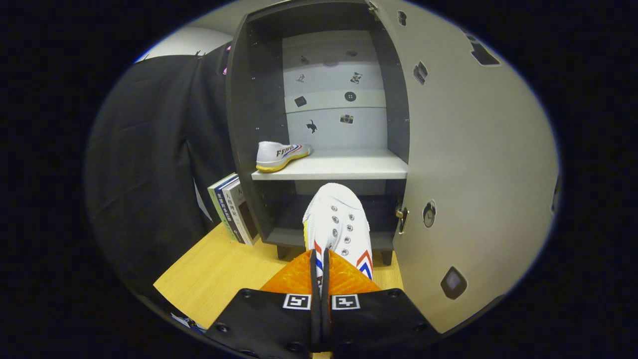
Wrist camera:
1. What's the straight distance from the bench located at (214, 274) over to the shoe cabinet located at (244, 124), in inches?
19.7 inches
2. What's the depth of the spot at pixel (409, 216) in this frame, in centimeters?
25.9 centimeters
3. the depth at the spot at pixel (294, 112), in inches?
20.0 inches
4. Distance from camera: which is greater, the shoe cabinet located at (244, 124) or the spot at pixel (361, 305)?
The shoe cabinet located at (244, 124)
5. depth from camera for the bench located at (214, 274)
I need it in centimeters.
34.9 centimeters
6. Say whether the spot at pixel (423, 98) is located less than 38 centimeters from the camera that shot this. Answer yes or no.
Yes
